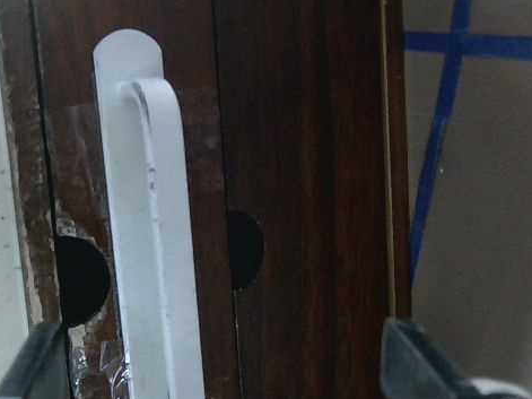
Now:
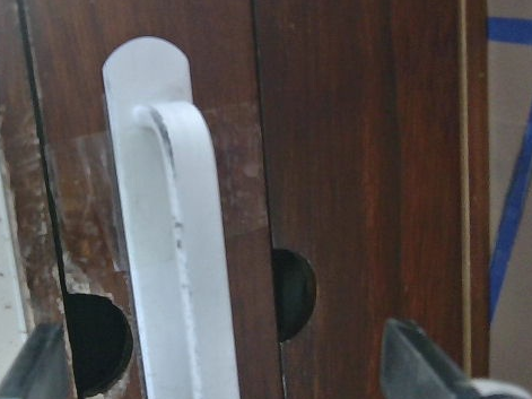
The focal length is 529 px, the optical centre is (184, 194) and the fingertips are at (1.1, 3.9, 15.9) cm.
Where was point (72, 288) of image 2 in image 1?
[62, 231]
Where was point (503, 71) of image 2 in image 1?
[415, 74]
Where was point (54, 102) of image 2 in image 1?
[53, 76]
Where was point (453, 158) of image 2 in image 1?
[377, 144]
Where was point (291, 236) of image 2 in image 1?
[244, 200]
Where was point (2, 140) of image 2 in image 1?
[10, 104]
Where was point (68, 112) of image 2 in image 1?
[64, 85]
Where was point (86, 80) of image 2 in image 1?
[79, 60]
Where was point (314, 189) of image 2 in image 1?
[263, 162]
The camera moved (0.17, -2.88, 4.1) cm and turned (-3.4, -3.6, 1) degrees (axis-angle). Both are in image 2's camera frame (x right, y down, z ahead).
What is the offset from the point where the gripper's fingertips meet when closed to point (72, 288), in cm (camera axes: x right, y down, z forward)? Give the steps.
In image 1: (62, 231)
Lens distortion: small
Without the rotation = (62, 231) rotated by (3.4, 3.6, -1) degrees = (97, 201)
Shift in y = 201 − 288 = -87 px
Pixels from centre = 201 − 194 = 7 px
Depth = (focal length × move down − pixels from centre × move ahead) ÷ shift = (529 × (-2.88) − 7 × 4.1) ÷ (-87) = (-1523.52 − 28.7) ÷ (-87) = -1552.22 ÷ (-87) = 17.8 cm
Right of the camera = (x − centre x) × depth ÷ focal length = (72 − 184) × 17.8 ÷ 529 = -3.8 cm
Down from the camera = (y − centre y) × depth ÷ focal length = (288 − 194) × 17.8 ÷ 529 = 3.2 cm
Offset = (right, down, depth) − fingertips = (-3.8, 3.2, 17.8) − (1.1, 3.9, 15.9) = (-4.9, -0.7, 1.9) cm
Is that point where the fingertips would close? no
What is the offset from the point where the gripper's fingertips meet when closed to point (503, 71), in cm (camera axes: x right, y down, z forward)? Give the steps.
In image 1: (415, 74)
Lens distortion: small
Without the rotation = (415, 74) rotated by (3.4, 3.6, -1) degrees = (457, 32)
Shift in x = 457 − 503 = -46 px
Pixels from centre = 457 − 184 = 273 px
Depth = (focal length × move right − pixels from centre × move ahead) ÷ shift = (529 × 0.17 − 273 × 4.1) ÷ (-46) = (89.93 − 1119.3) ÷ (-46) = -1029.37 ÷ (-46) = 22.4 cm
Right of the camera = (x − centre x) × depth ÷ focal length = (503 − 184) × 22.4 ÷ 529 = 13.5 cm
Down from the camera = (y − centre y) × depth ÷ focal length = (71 − 194) × 22.4 ÷ 529 = -5.2 cm
Offset = (right, down, depth) − fingertips = (13.5, -5.2, 22.4) − (1.1, 3.9, 15.9) = (12.4, -9.1, 6.5) cm
Is that point where the fingertips would close? no
